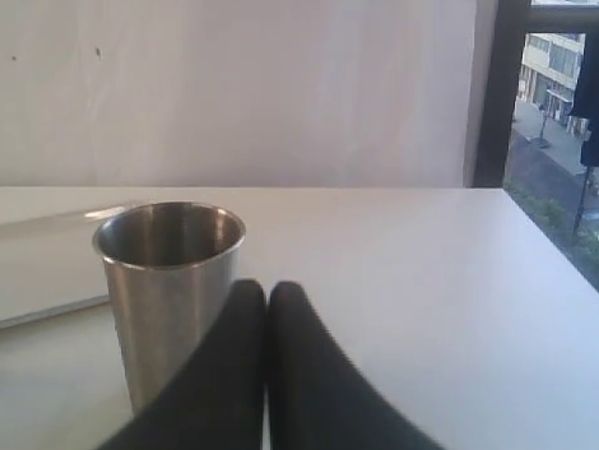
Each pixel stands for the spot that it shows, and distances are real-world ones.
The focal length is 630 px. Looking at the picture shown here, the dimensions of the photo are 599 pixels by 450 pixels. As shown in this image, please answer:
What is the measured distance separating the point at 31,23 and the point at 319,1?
322 mm

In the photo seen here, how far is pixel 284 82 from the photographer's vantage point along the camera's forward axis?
71.8 centimetres

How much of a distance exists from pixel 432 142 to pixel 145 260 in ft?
1.488

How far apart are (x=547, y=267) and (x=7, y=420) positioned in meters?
0.472

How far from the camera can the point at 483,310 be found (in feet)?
1.765

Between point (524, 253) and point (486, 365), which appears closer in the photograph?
point (486, 365)

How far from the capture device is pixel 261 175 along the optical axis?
76.8cm

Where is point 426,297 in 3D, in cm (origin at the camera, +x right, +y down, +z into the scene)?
(10.7, 6.1, 55.1)

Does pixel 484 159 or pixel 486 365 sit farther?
pixel 484 159

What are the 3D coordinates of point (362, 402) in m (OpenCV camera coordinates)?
(0.008, 0.022, 0.080)

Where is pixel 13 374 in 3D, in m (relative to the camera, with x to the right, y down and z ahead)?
(-0.201, 0.105, 0.442)

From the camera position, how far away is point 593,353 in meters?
0.490

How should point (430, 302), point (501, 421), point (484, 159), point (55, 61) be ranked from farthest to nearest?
point (484, 159), point (55, 61), point (430, 302), point (501, 421)

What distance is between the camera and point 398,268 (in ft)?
1.952

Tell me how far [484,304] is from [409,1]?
0.343m

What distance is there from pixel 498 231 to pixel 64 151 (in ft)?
1.651

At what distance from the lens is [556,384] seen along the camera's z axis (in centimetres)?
45.7

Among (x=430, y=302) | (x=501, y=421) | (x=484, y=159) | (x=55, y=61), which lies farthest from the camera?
(x=484, y=159)

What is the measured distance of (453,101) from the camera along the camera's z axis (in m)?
0.740

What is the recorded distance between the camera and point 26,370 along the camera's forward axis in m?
0.447

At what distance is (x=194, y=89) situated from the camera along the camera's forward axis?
716 millimetres

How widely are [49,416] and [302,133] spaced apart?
0.443m

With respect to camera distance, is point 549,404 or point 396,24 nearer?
point 549,404
